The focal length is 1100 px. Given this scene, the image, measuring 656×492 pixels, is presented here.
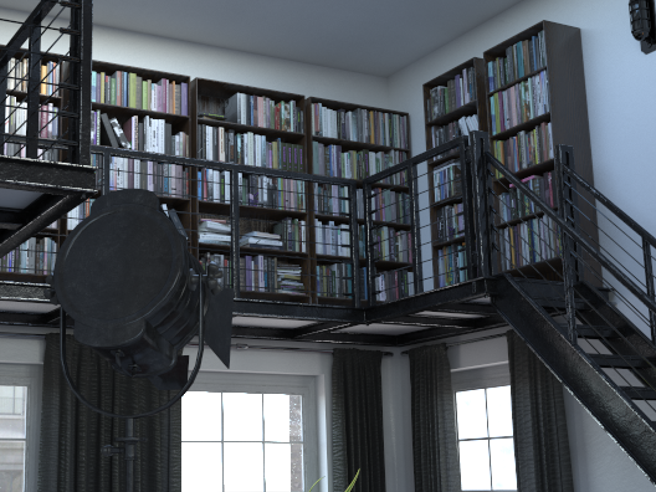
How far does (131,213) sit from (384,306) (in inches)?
176

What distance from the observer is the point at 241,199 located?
7.42m

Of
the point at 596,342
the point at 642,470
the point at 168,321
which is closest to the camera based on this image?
the point at 168,321

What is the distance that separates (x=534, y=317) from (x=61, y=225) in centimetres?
293

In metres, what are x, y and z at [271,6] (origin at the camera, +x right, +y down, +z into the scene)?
(-0.37, -1.58, 7.26)

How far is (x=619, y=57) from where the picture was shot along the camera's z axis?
6.63m

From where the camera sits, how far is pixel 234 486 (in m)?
7.43

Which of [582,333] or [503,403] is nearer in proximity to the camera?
[582,333]

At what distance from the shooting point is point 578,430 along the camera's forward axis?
6.64 m

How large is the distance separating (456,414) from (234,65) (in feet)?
9.61

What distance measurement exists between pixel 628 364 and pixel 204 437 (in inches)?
115

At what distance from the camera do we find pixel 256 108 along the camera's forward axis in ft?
25.1

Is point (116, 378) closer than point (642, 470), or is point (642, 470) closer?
point (642, 470)

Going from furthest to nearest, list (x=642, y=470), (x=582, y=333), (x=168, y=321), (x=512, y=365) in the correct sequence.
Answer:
(x=512, y=365) → (x=582, y=333) → (x=642, y=470) → (x=168, y=321)

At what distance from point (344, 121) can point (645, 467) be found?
3715 millimetres

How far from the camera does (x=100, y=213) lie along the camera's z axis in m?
2.44

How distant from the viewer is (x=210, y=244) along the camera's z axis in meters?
7.20

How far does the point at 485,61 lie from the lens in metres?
7.20

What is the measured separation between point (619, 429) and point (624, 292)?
1359 millimetres

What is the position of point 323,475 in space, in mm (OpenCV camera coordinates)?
(-35, 1594, 7708)

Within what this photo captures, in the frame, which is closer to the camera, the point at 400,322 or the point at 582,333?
the point at 582,333

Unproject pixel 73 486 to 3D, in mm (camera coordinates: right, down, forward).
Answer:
(-1547, 1469, 6605)

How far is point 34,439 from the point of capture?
672 centimetres
